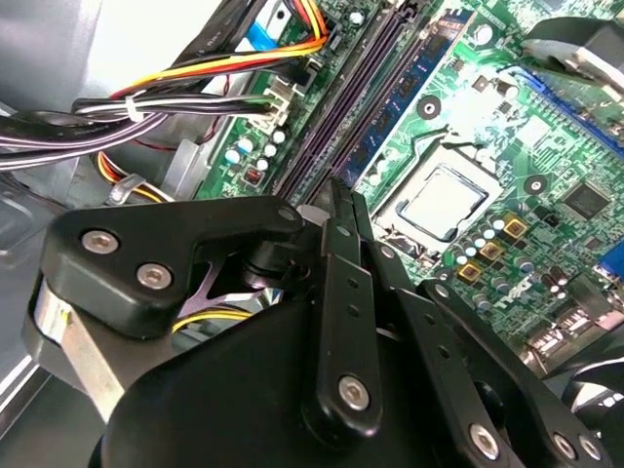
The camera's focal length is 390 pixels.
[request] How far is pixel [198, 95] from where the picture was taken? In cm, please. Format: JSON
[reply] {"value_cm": 15.0}
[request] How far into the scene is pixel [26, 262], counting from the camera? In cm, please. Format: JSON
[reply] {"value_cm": 15.0}
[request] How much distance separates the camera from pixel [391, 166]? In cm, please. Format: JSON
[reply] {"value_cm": 21.0}
